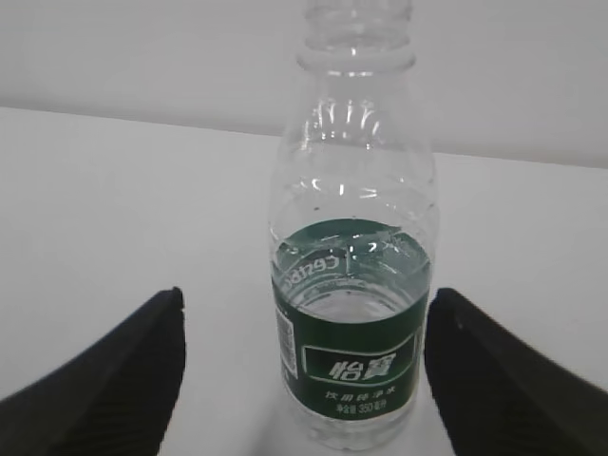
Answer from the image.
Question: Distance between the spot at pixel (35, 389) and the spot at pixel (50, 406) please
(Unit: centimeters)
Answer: 0.8 cm

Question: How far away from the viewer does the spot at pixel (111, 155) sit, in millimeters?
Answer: 444 mm

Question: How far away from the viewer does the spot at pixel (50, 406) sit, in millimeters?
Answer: 71 mm

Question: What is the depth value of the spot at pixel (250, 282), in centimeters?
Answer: 28.8 cm

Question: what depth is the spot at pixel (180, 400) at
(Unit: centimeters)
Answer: 22.2 cm

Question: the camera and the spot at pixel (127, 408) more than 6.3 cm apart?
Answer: yep

